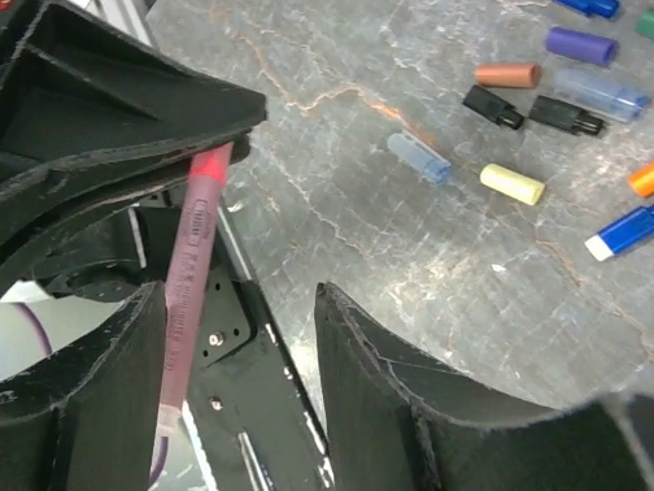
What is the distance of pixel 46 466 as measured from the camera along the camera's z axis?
0.055 meters

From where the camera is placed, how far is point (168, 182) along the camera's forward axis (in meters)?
0.186

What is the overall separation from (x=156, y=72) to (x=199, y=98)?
0.017 metres

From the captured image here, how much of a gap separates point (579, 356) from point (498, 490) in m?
0.280

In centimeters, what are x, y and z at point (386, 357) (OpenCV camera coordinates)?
(0.9, 1.8, 9.5)

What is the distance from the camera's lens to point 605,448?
0.037 m

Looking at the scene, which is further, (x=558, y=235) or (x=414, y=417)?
(x=558, y=235)

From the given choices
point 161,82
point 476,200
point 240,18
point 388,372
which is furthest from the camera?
point 240,18

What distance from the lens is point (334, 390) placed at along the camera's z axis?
0.376 ft

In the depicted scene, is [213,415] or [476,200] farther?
[213,415]

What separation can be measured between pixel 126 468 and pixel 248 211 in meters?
0.352

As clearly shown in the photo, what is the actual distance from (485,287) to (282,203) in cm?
15.8

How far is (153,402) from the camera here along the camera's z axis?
117 millimetres

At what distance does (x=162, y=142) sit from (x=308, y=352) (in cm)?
25.9

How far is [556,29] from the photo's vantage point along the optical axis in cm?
30.4

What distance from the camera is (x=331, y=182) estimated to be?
0.393 meters

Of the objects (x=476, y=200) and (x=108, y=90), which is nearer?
(x=108, y=90)

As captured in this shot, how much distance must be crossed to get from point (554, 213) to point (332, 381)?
0.762 feet

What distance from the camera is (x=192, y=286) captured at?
161 millimetres

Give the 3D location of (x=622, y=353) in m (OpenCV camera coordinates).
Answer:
(0.141, 0.052, 0.295)

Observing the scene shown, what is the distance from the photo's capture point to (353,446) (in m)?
0.096

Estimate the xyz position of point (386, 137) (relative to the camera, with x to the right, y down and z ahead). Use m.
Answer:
(0.037, -0.070, 0.369)

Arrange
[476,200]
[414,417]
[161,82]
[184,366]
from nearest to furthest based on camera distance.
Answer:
1. [414,417]
2. [184,366]
3. [161,82]
4. [476,200]
